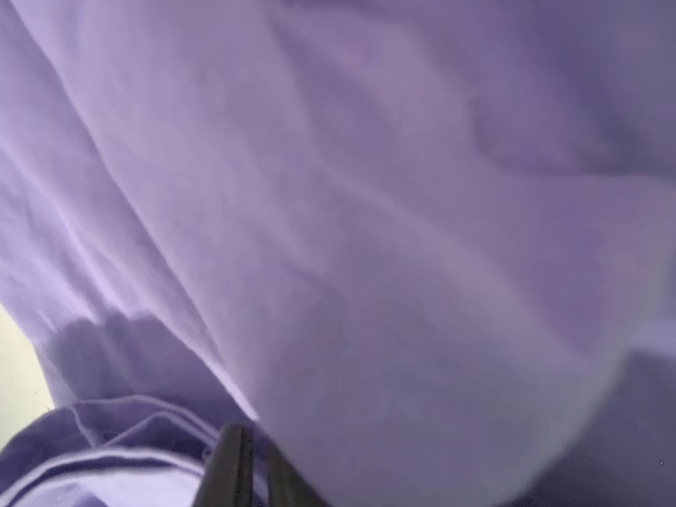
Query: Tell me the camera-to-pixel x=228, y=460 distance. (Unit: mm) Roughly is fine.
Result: 81 mm
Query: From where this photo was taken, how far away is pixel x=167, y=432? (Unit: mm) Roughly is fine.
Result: 129 mm
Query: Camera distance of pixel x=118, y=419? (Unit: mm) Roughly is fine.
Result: 138 mm
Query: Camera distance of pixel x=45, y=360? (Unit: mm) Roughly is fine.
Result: 150 mm
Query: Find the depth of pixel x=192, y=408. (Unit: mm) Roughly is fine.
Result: 130 mm
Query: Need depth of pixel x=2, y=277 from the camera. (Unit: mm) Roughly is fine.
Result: 139 mm
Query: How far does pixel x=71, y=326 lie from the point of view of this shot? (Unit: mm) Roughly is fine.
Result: 142 mm
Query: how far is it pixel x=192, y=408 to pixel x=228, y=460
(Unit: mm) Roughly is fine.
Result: 56 mm
